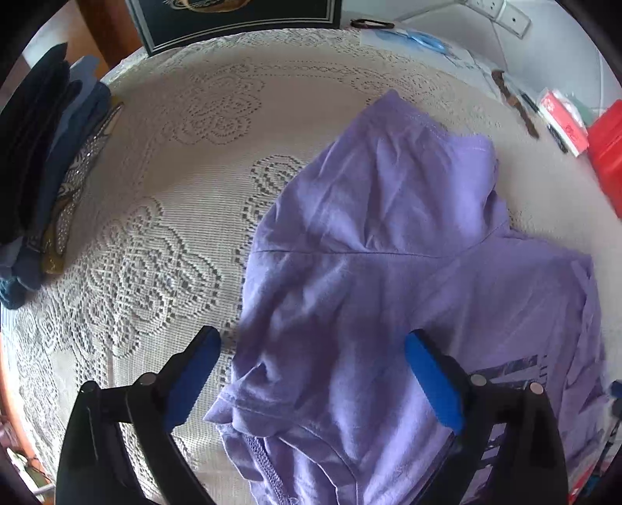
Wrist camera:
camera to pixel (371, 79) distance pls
Somewhere near 16.9cm.
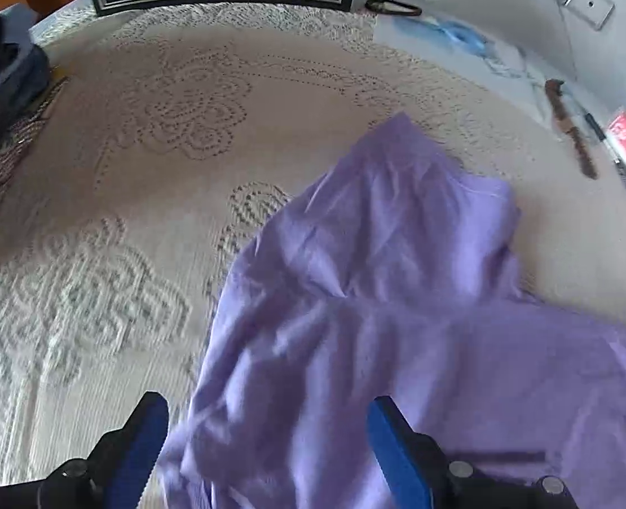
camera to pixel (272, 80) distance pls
Somewhere near 23.9cm.
